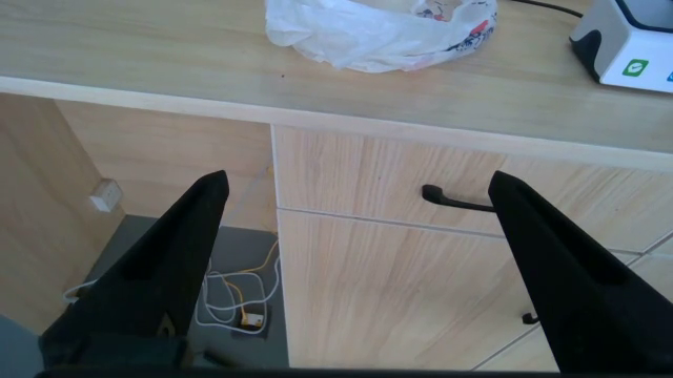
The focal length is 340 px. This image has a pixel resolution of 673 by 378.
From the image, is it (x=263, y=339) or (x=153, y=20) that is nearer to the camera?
(x=153, y=20)

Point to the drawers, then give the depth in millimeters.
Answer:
(422, 189), 383 millimeters

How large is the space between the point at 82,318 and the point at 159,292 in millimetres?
15

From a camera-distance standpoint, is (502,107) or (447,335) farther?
(447,335)

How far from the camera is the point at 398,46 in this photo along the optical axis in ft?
1.025

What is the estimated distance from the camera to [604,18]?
1.288ft

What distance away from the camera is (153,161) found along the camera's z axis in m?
1.104

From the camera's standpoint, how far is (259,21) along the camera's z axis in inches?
17.03

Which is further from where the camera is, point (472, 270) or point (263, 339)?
point (263, 339)

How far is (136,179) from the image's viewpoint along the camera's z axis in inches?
46.36

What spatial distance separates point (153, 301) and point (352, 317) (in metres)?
0.644

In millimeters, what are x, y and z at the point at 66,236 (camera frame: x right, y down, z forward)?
(-846, 133, 1084)

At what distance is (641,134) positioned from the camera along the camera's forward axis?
33.8cm

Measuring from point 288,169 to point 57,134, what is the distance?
3.137 ft

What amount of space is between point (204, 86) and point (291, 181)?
0.133m

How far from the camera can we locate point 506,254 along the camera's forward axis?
46.8 cm

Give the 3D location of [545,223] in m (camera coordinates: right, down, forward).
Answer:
(0.061, 0.008, 0.101)

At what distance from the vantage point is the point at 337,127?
1.073 feet
